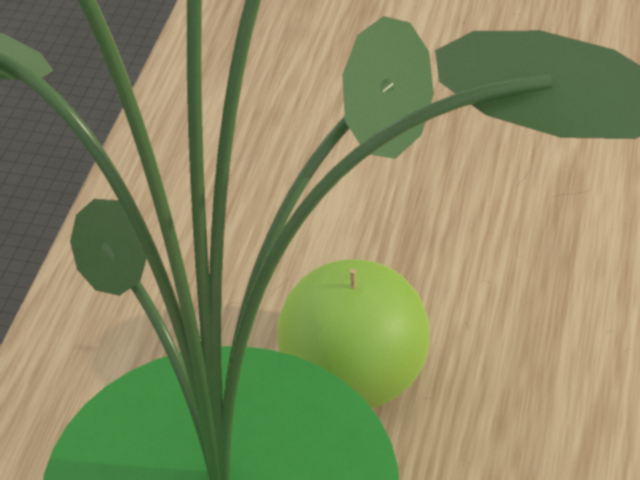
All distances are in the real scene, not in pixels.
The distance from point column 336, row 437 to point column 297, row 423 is 1.5 cm.
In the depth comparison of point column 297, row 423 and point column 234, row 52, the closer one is point column 234, row 52.
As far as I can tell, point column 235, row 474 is 48.6 cm from the camera.
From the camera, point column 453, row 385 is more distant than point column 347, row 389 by 14.1 cm.
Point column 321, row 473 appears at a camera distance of 48.5 cm.
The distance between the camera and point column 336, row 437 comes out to 49.6 cm.
